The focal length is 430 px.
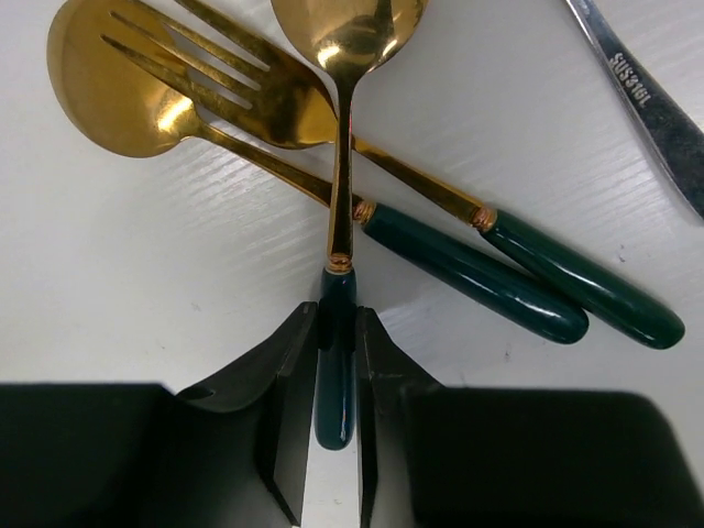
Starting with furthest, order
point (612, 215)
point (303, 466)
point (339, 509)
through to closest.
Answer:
point (339, 509) > point (612, 215) > point (303, 466)

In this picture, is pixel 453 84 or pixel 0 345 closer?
pixel 453 84

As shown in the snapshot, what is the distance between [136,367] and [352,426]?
0.289 feet

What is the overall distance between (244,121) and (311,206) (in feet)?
0.105

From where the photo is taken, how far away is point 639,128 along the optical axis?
0.122 meters

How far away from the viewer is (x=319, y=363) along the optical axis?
0.145m

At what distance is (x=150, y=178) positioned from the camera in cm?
13.5

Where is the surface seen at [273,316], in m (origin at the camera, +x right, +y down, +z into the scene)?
(-0.028, 0.017, 0.156)

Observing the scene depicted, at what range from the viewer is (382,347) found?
103mm

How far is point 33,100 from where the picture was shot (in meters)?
0.126

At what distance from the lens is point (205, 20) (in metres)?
0.112

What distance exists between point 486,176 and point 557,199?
0.023m

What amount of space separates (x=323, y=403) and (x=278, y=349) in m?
0.054

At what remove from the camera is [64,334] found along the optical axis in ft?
0.539

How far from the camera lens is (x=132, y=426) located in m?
0.032

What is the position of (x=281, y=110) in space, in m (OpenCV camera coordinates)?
(-0.020, -0.044, 0.119)

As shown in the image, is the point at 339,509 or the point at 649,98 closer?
the point at 649,98

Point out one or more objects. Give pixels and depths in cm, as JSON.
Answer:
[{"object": "silver utensil", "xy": [649, 110], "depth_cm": 11.9}, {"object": "green-handled spoon", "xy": [342, 198], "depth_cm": 12.4}, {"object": "gold fork", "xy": [583, 279], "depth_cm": 13.5}]
